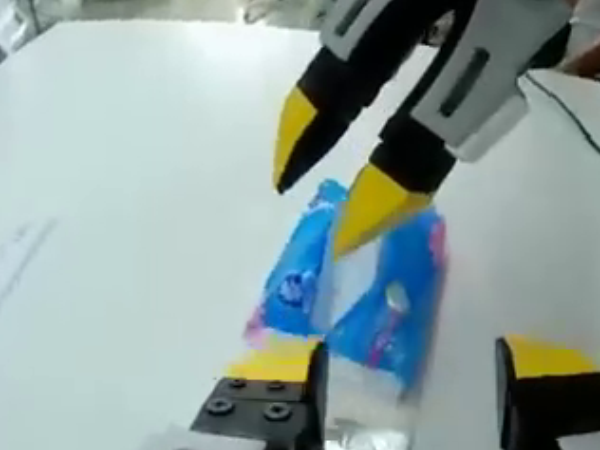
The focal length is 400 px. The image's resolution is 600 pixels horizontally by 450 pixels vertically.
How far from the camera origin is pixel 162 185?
37.6 centimetres

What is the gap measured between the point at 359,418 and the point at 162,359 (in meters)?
0.14

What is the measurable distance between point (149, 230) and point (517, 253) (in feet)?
1.02

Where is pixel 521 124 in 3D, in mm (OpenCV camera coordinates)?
(244, -110, 386)

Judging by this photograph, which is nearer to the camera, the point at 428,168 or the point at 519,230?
the point at 428,168

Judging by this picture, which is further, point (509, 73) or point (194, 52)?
point (194, 52)

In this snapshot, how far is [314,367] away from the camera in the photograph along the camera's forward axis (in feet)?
0.33

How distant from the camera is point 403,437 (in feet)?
0.70

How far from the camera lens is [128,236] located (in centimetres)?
33.8

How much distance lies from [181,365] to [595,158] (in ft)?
1.43

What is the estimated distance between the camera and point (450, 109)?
0.12 meters

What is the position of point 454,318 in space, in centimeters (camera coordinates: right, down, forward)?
(10.3, 6.7, 25.7)

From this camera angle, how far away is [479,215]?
312 millimetres

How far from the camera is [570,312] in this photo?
0.24 m

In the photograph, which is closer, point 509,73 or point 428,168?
point 509,73

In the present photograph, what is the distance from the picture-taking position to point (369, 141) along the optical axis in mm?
389

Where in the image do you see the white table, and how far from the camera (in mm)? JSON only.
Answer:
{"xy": [76, 206], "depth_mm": 369}

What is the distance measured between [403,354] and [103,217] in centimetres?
29.4
